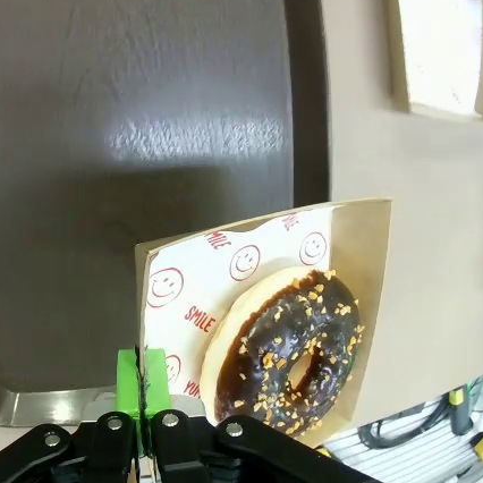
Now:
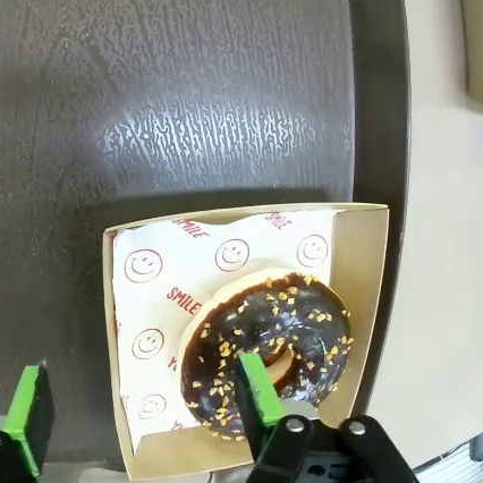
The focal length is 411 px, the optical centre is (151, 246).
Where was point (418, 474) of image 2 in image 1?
[401, 448]
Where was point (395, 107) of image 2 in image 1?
[319, 111]
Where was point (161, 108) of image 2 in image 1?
[152, 117]
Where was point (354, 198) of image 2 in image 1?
[295, 179]
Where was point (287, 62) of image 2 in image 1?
[240, 85]
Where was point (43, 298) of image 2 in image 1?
[72, 252]
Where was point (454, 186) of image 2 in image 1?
[383, 170]
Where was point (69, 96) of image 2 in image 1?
[92, 112]
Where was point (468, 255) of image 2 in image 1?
[403, 225]
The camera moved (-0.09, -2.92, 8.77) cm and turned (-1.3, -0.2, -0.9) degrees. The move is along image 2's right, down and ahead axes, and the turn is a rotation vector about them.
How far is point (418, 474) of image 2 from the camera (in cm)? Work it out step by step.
Match in image 1: (401, 448)
Lens distortion: too large to triangulate
Depth by eye ≈ 55.5 cm
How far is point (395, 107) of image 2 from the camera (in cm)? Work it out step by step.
Match in image 1: (319, 111)
Lens distortion: too large to triangulate
Depth by eye ≈ 17.1 cm
